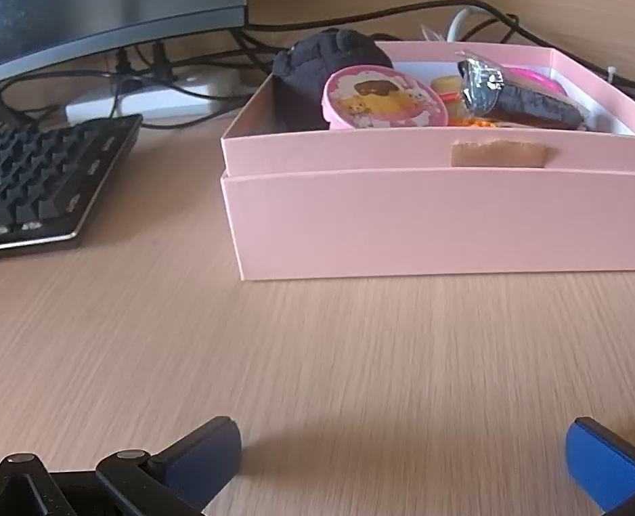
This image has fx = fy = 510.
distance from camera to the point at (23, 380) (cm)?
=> 19.0 cm.
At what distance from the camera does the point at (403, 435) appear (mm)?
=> 151 mm.
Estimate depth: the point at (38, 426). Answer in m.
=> 0.168 m.
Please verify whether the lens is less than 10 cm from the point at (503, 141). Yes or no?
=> No.
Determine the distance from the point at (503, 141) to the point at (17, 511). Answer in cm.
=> 19.0 cm.
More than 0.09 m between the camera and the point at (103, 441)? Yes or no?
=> Yes.
